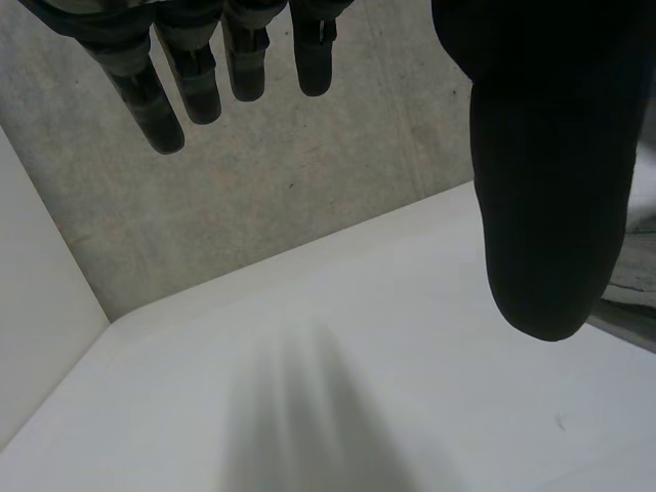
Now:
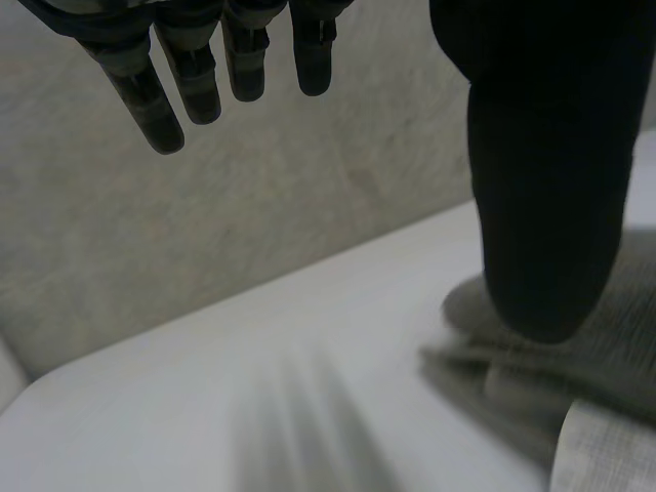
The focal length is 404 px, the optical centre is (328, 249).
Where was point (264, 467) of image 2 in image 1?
[366, 368]
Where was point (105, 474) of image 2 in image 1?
[206, 380]
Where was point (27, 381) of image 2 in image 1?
[108, 321]
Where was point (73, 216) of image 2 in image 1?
[150, 166]
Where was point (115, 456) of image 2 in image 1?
[212, 368]
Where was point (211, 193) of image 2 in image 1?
[278, 145]
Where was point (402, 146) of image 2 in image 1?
[465, 100]
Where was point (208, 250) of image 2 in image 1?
[274, 202]
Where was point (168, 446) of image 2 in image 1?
[263, 358]
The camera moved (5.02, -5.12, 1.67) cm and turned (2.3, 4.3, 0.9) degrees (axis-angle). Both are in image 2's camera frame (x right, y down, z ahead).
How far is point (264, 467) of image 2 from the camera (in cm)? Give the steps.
Same point in image 1: (366, 368)
Lens distortion: small
Without the rotation = (366, 368) rotated by (-2.3, -4.3, -0.9) degrees = (338, 385)
Shift in y = 385 - 467 = -82 px
Pixels from centre = 385 - 249 = 136 px
Depth = (focal length * move down - pixels from centre * move ahead) / shift = (404 * (-5.12) - 136 * 1.67) / (-82) = (-2068.48 - 227.12) / (-82) = -2295.6 / (-82) = 28.0 cm
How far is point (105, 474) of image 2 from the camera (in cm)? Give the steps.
Same point in image 1: (206, 380)
Lens distortion: small
Without the rotation = (206, 380) rotated by (-2.3, -4.3, -0.9) degrees = (172, 404)
Shift in y = 404 - 474 = -70 px
Pixels from centre = 404 - 249 = 155 px
Depth = (focal length * move down - pixels from centre * move ahead) / shift = (404 * (-5.12) - 155 * 1.67) / (-70) = (-2068.48 - 258.85) / (-70) = -2327.33 / (-70) = 33.2 cm
